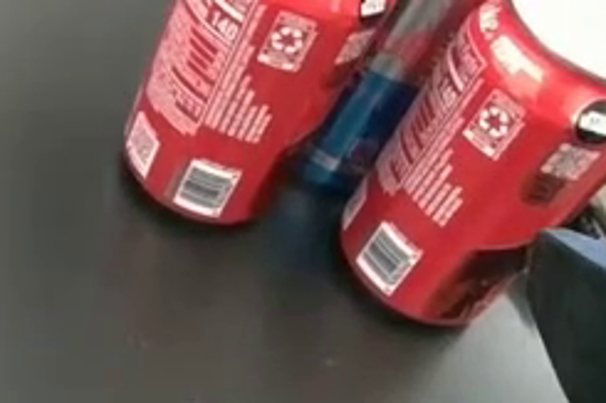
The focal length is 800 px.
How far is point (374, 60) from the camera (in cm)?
29.5
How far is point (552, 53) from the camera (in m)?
0.227
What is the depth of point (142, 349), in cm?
26.4
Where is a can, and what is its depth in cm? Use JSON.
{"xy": [285, 1], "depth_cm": 23.2}
